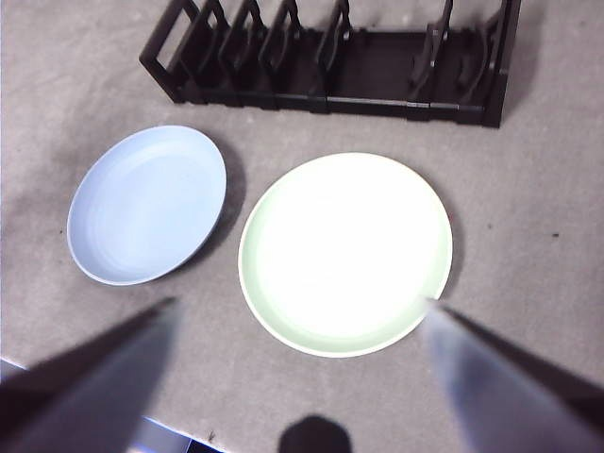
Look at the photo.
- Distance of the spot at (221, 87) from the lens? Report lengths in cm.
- 53.3 cm
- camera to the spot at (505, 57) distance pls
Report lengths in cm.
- 36.4 cm
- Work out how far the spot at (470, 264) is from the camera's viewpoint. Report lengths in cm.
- 37.9 cm
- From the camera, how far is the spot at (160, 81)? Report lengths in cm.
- 53.1 cm
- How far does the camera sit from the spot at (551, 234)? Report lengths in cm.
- 37.0 cm
